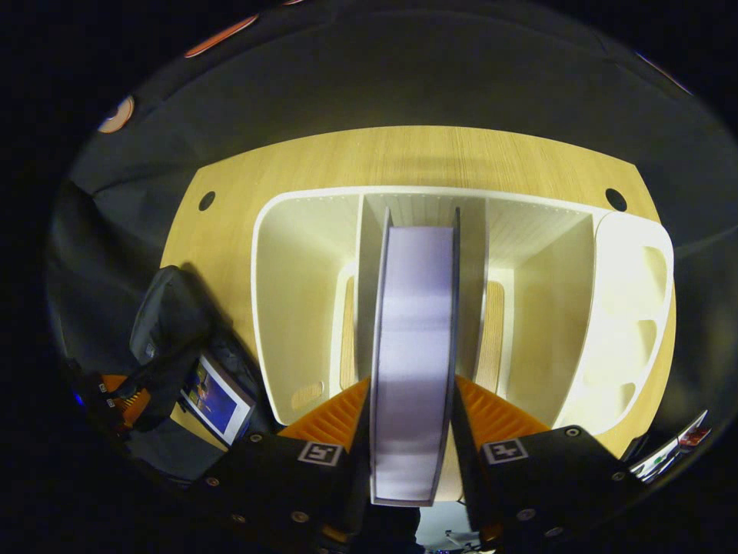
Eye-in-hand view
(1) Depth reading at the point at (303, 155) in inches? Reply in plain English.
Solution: Around 16.9in.
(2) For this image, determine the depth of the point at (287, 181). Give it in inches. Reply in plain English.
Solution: 16.6in.
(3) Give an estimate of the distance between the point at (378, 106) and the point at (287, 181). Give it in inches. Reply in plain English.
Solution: Roughly 8.9in.
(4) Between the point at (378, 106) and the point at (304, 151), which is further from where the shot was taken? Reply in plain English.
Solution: It's the point at (304, 151).
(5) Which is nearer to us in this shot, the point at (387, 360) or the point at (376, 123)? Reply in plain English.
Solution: The point at (387, 360) sits closer.
